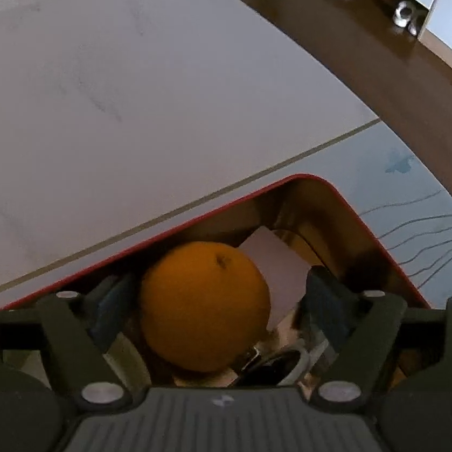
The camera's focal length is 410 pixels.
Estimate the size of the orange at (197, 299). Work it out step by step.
True size ≈ 4.2 cm
Endpoints: (163, 257), (240, 353)
Apparent size = √((240 - 163)² + (353 - 257)²) = 123 px
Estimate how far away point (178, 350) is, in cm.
12.6
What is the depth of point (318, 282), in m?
0.123
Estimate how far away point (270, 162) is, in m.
0.265
